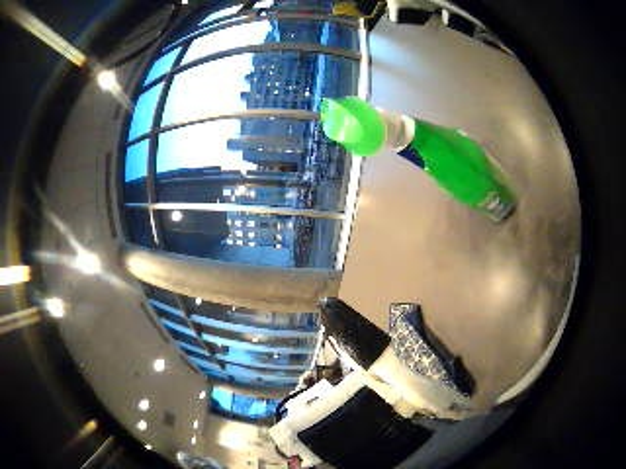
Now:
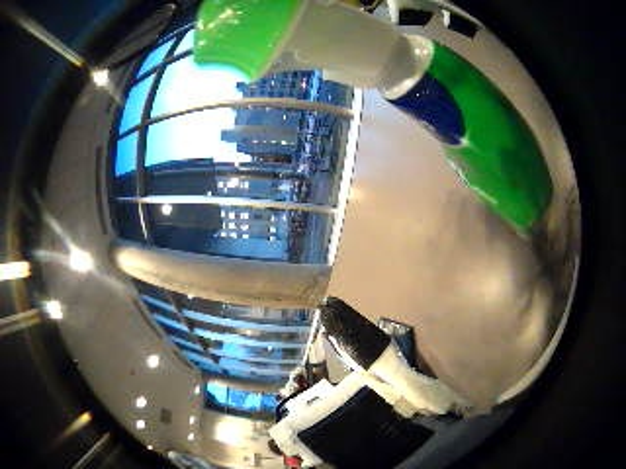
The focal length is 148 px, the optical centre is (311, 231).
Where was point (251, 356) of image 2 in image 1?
[258, 362]
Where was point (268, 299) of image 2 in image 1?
[278, 303]
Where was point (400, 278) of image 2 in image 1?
[405, 267]
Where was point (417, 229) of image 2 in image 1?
[417, 226]
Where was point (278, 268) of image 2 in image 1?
[288, 273]
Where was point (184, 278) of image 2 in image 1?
[195, 282]
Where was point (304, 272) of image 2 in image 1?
[313, 276]
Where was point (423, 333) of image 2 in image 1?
[427, 310]
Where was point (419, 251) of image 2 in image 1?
[419, 243]
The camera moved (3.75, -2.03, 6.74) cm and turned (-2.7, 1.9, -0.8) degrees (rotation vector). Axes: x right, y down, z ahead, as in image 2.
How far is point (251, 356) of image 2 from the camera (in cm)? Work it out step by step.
In image 1: (258, 362)
Lens distortion: too large to triangulate
Estimated depth ≈ 329.1 cm
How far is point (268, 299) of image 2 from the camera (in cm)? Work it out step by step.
In image 1: (278, 303)
Lens distortion: too large to triangulate
Estimated depth ≈ 153.3 cm
